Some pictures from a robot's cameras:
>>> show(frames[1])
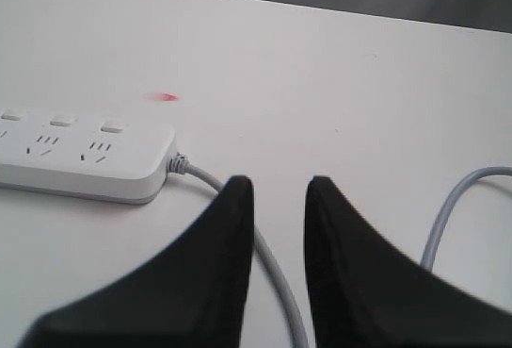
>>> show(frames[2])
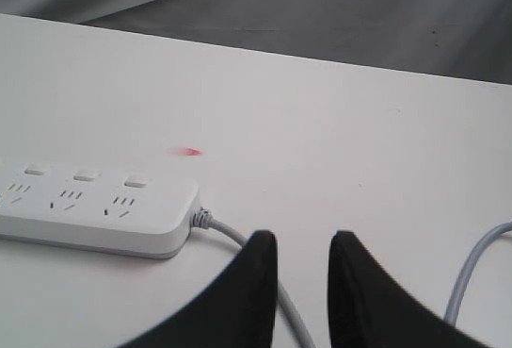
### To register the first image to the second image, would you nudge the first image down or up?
down

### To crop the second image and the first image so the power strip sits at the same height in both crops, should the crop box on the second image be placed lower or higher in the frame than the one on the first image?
lower

